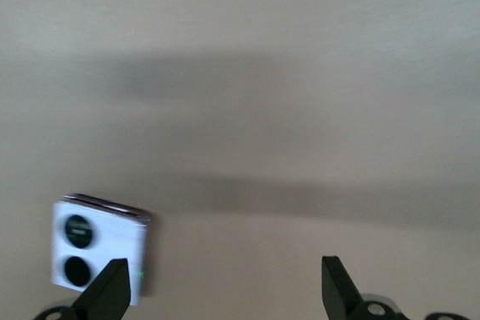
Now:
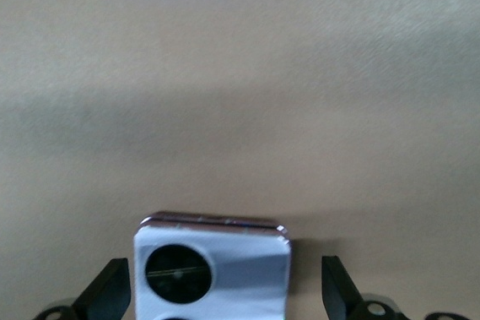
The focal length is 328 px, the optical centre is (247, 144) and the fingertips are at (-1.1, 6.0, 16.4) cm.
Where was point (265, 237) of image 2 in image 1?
[129, 220]
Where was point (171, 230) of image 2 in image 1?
[78, 206]
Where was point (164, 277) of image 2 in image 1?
[71, 232]
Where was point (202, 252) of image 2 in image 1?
[93, 222]
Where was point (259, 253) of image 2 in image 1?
[124, 228]
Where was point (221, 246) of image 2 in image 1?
[104, 220]
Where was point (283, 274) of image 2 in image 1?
[137, 243]
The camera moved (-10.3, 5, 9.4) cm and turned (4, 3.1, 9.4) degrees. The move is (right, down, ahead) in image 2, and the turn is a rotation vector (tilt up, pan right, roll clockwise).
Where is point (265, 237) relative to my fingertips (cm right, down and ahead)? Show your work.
In image 1: (129, 220)
Lens distortion: small
Corrected for the turn = (129, 220) rotated by (-4, -3.1, -9.4) degrees = (123, 267)
Disparity in x = 123 − 265 = -142 px
Pixels from centre = 123 − 247 = -124 px
Depth = (focal length × move right − pixels from centre × move ahead) ÷ disparity = (328 × (-10.3) − (-124) × 9.4) ÷ (-142) = (-3378.4 − (-1165.6)) ÷ (-142) = -2212.8 ÷ (-142) = 15.6 cm
Right of the camera = (x − centre x) × depth ÷ focal length = (265 − 247) × 15.6 ÷ 328 = 0.9 cm
Down from the camera = (y − centre y) × depth ÷ focal length = (237 − 144) × 15.6 ÷ 328 = 4.4 cm
Offset = (right, down, depth) − fingertips = (0.9, 4.4, 15.6) − (-1.1, 6.0, 16.4) = (2.0, -1.6, -0.8) cm
Between the fingers? maybe
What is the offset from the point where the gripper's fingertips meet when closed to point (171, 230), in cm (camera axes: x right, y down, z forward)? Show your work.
In image 1: (78, 206)
Lens distortion: small
Corrected for the turn = (78, 206) rotated by (-4, -3.1, -9.4) degrees = (67, 262)
Disparity in x = 67 − 171 = -104 px
Pixels from centre = 67 − 247 = -180 px
Depth = (focal length × move right − pixels from centre × move ahead) ÷ disparity = (328 × (-10.3) − (-180) × 9.4) ÷ (-104) = (-3378.4 − (-1692)) ÷ (-104) = -1686.4 ÷ (-104) = 16.2 cm
Right of the camera = (x − centre x) × depth ÷ focal length = (171 − 247) × 16.2 ÷ 328 = -3.8 cm
Down from the camera = (y − centre y) × depth ÷ focal length = (230 − 144) × 16.2 ÷ 328 = 4.2 cm
Offset = (right, down, depth) − fingertips = (-3.8, 4.2, 16.2) − (-1.1, 6.0, 16.4) = (-2.7, -1.8, -0.2) cm
Between the fingers? maybe
